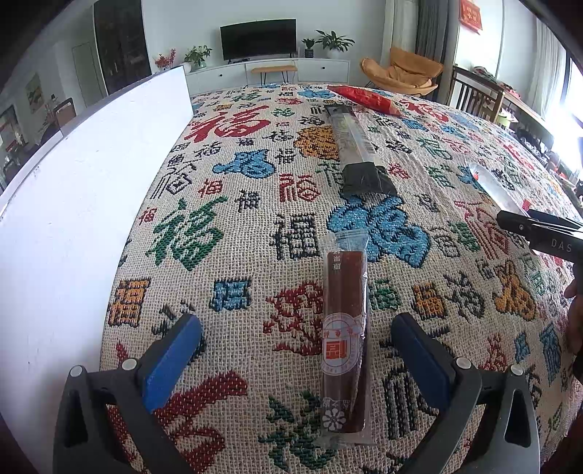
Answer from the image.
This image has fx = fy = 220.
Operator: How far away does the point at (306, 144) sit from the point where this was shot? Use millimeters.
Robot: 220 millimeters
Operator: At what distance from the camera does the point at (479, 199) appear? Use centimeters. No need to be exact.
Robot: 17 centimeters
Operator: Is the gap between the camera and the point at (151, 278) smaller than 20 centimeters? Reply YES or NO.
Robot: YES
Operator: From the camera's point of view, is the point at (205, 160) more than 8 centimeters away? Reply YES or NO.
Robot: YES
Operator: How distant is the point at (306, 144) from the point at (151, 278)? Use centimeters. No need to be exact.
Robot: 19 centimeters
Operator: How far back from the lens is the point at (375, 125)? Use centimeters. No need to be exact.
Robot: 26 centimeters
